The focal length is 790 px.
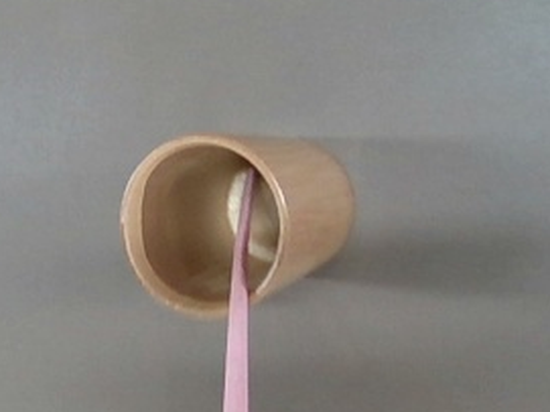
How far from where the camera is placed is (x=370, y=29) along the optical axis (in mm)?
438

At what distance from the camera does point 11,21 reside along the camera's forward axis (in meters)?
0.506

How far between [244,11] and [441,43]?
113mm

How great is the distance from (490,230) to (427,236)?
3.3cm

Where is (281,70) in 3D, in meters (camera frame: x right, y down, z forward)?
(0.003, -0.077, 0.455)

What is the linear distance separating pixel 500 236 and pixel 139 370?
239 millimetres

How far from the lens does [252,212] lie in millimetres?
441

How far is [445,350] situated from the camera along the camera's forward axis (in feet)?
1.445

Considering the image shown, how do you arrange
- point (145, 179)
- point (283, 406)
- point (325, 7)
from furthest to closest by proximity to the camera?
point (283, 406)
point (325, 7)
point (145, 179)

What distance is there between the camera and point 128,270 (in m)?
0.496

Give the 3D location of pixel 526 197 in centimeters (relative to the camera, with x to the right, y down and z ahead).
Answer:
(13.1, -0.4, 42.1)

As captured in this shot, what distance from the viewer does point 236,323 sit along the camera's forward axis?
1.052 ft

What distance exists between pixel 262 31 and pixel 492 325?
0.682 ft

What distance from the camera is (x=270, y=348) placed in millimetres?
472

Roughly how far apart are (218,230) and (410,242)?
108 mm

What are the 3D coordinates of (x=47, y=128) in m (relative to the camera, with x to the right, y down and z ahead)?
(-0.148, -0.050, 0.506)

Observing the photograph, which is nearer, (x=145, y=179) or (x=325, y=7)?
(x=145, y=179)

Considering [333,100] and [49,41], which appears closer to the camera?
[333,100]

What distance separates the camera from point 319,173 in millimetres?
401

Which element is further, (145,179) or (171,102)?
(171,102)

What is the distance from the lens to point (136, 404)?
50.4 cm

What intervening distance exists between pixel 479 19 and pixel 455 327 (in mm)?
164

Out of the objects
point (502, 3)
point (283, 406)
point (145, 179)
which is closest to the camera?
point (145, 179)
